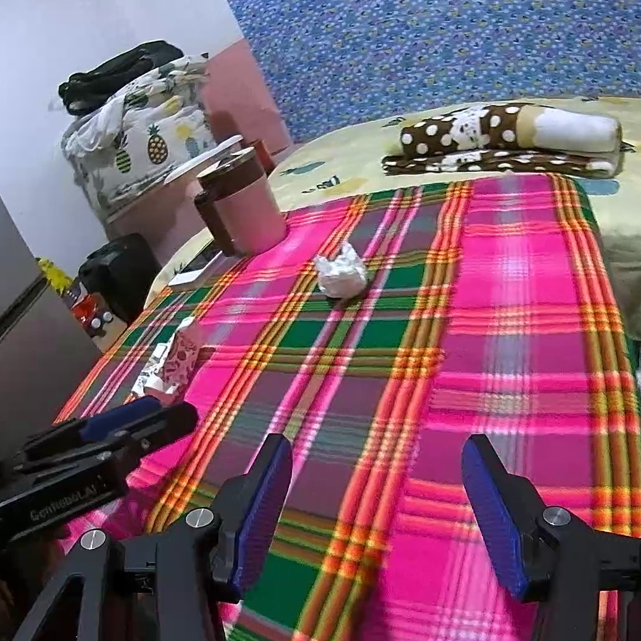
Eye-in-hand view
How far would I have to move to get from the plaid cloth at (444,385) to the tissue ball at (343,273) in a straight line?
13.5 cm or so.
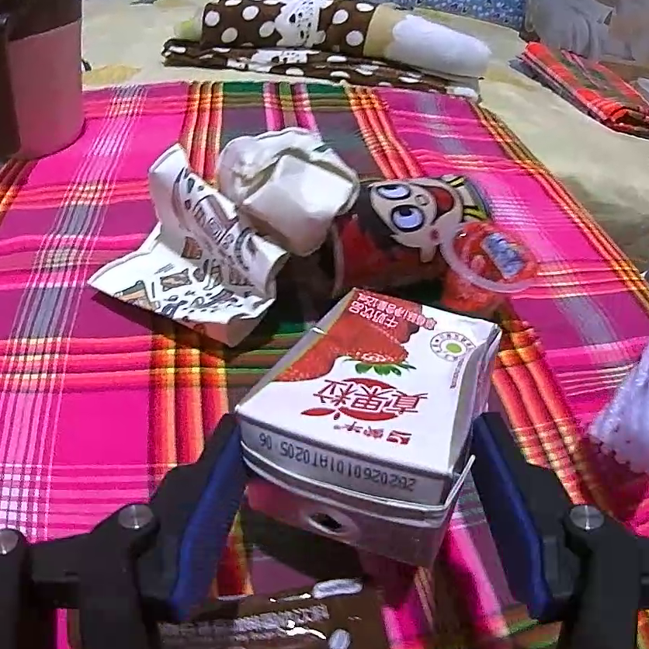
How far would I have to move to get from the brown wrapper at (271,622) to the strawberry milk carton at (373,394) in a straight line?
7.3 cm or so.
